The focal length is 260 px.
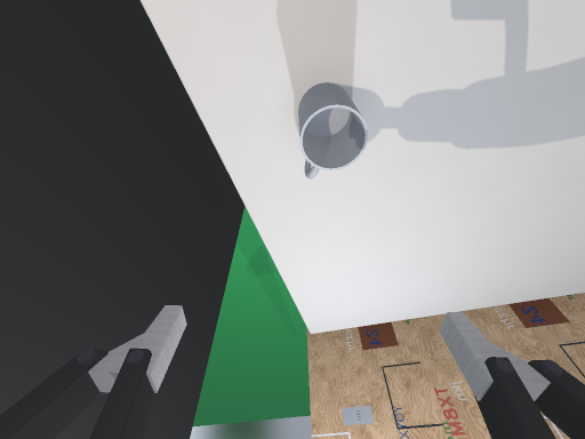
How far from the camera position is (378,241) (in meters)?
0.549

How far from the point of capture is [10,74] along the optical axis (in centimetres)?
47.3

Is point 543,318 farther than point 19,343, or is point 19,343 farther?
point 543,318

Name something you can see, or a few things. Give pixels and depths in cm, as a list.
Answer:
- mug (330,129): 39.8 cm

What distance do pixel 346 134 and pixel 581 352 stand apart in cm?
71.6

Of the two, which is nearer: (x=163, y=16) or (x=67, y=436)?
(x=163, y=16)

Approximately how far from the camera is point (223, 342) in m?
2.542

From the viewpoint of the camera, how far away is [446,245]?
55.6 cm

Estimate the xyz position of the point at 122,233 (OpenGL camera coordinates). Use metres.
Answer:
(-0.406, -0.034, -0.631)

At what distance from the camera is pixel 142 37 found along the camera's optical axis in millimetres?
895

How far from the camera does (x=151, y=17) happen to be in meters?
0.317

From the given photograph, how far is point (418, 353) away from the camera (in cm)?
66.4

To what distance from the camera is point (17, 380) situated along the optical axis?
1.273 ft

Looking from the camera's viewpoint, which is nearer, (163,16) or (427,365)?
(163,16)

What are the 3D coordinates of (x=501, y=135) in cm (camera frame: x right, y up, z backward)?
(32.2, 13.0, -40.8)

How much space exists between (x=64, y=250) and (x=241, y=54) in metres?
0.476

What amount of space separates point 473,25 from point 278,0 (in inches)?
9.40

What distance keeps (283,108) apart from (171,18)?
0.168 metres
